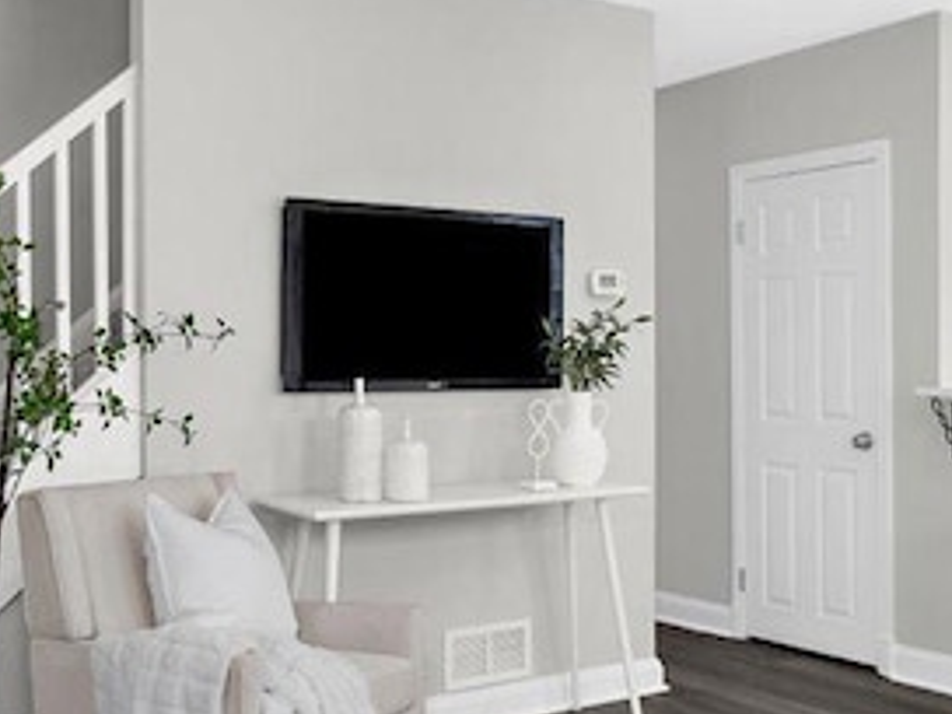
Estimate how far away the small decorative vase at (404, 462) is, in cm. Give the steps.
Opposite edges: (408, 418), (407, 505)
Actual size ≈ 26.1 cm
Size in pixels = sqrt((408 - 407)^2 + (505 - 418)^2) = 87 px
Focal length ≈ 1280 px
Distance = focal length * actual size / size in pixels = 1280 * 26.1 / 87 = 384.0 cm
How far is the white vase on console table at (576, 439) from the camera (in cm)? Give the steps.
Opposite edges: (579, 390), (579, 489)
Actual size ≈ 32.7 cm
Size in pixels = 489 - 390 = 99 px
Distance = focal length * actual size / size in pixels = 1280 * 32.7 / 99 = 422.8 cm
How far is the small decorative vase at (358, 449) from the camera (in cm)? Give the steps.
Opposite edges: (362, 379), (359, 504)
Actual size ≈ 37.2 cm
Size in pixels = sqrt((362 - 359)^2 + (504 - 379)^2) = 125 px
Distance = focal length * actual size / size in pixels = 1280 * 37.2 / 125 = 380.9 cm
